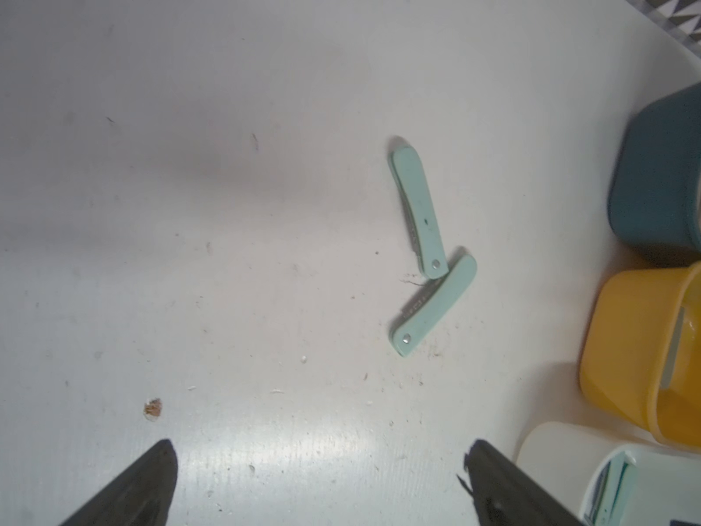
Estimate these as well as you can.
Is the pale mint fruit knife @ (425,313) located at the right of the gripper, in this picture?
Yes
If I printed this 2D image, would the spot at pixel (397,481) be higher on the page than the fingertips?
No.
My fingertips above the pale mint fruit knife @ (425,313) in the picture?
No.
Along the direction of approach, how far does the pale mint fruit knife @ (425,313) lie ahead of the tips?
Around 6 inches to go.
